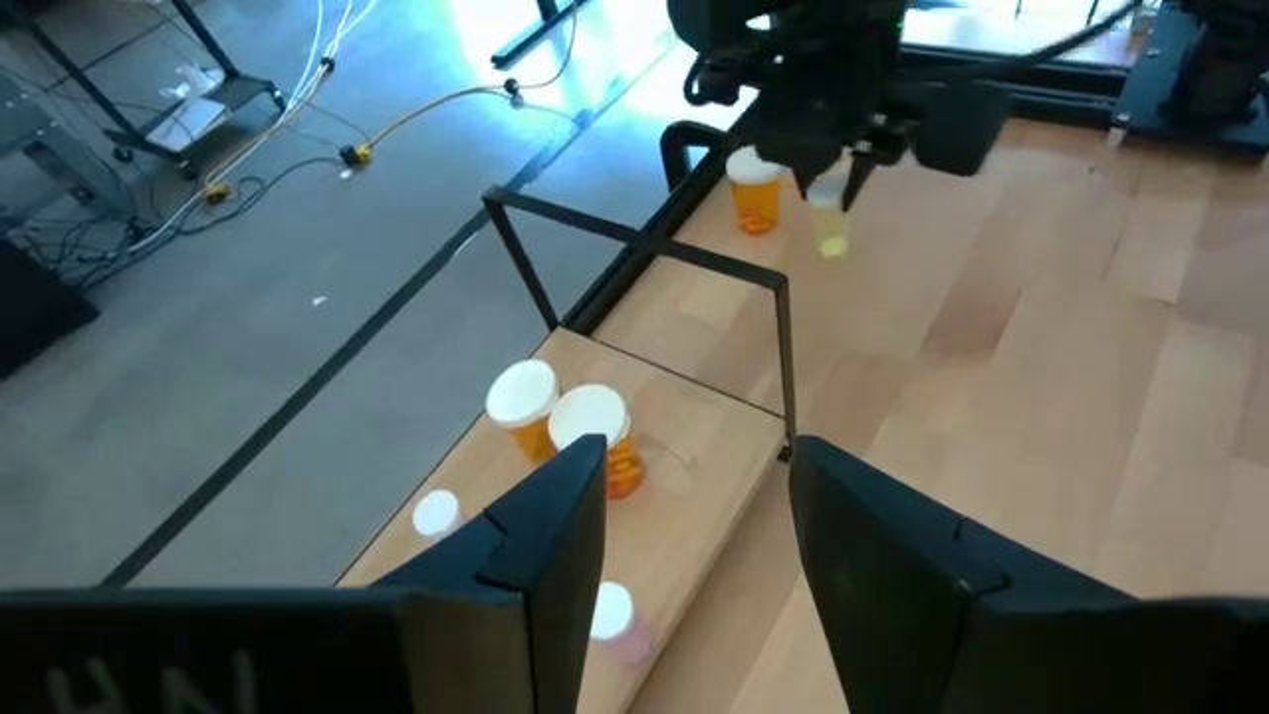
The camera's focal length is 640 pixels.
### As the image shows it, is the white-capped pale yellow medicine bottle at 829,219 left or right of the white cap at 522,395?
right

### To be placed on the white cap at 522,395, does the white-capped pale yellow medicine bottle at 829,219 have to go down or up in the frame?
down

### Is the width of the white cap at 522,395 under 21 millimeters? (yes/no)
No.

